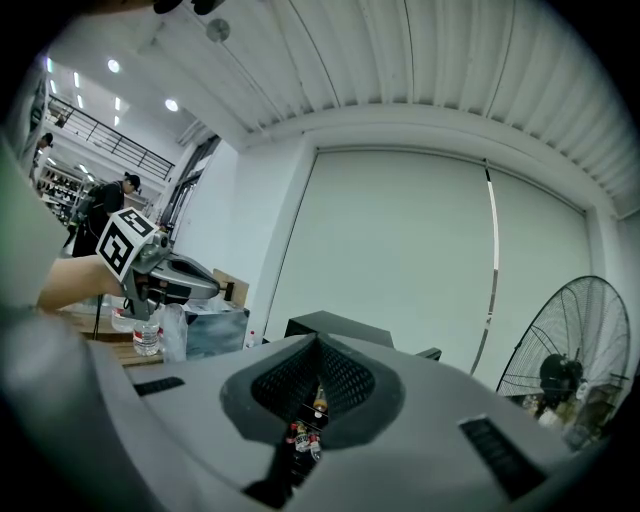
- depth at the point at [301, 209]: 138.0 centimeters
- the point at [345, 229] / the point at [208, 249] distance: 154.8 centimeters
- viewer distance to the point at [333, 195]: 128.4 centimeters
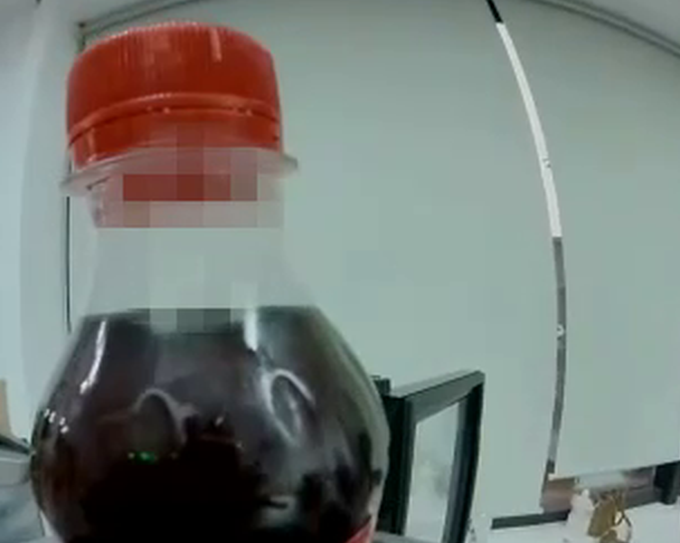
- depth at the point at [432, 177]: 112.2 centimeters
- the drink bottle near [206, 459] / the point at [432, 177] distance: 116.8 centimeters
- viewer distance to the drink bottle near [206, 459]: 4.6 centimeters
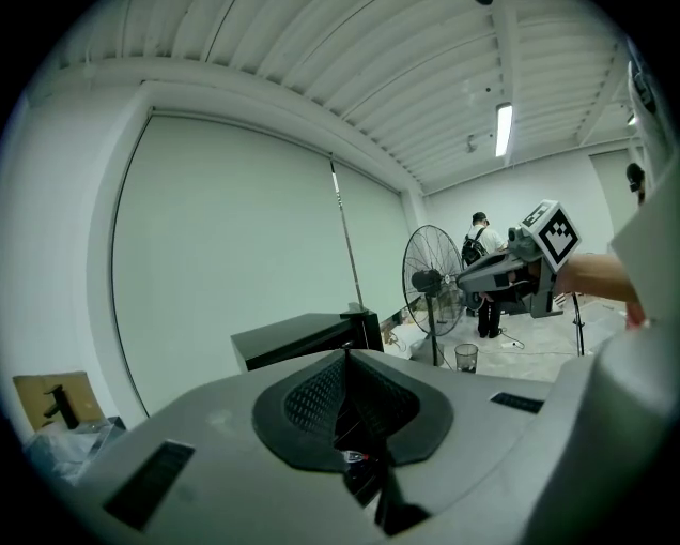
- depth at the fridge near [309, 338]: 40.2 centimeters
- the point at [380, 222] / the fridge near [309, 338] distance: 193.5 centimeters
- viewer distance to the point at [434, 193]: 304.0 centimeters
